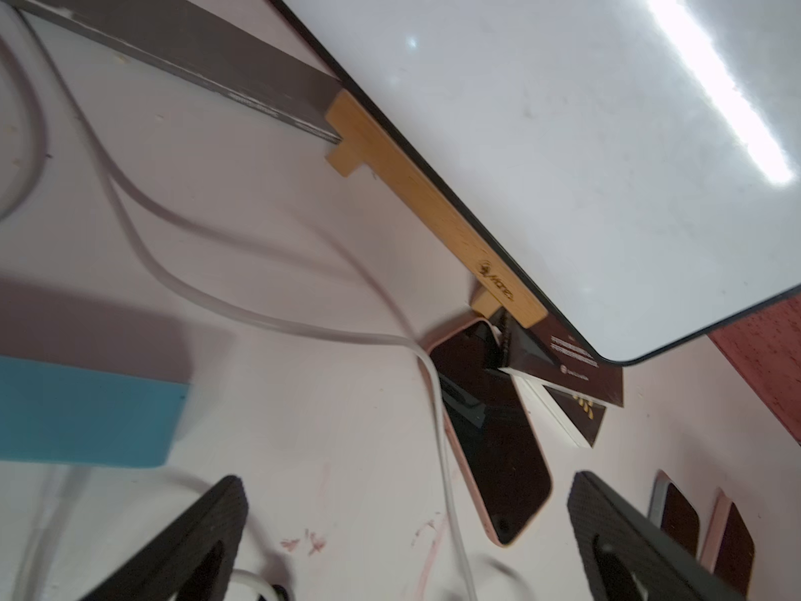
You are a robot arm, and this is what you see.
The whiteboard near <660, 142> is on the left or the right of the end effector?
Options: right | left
right
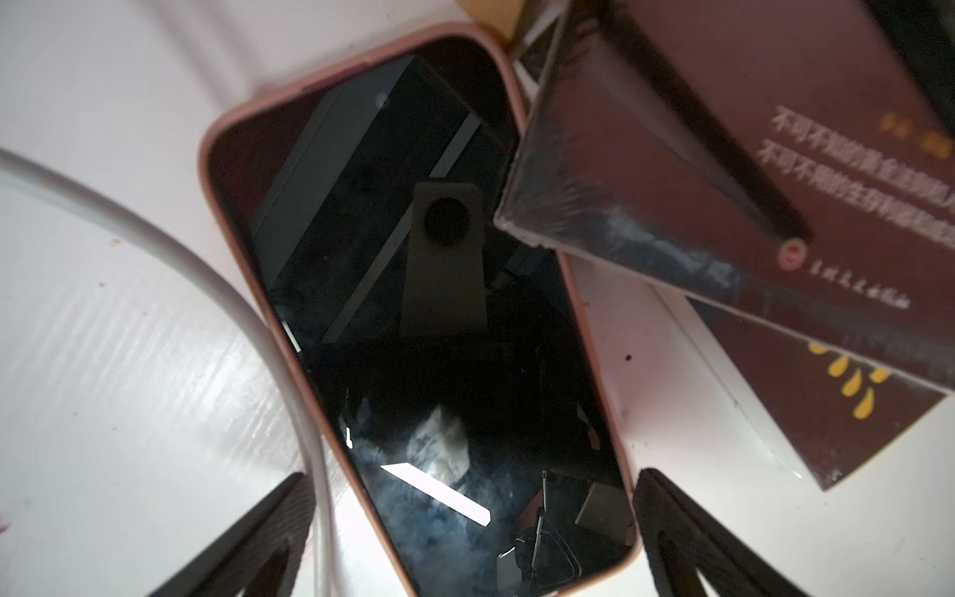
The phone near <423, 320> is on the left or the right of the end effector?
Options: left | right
left
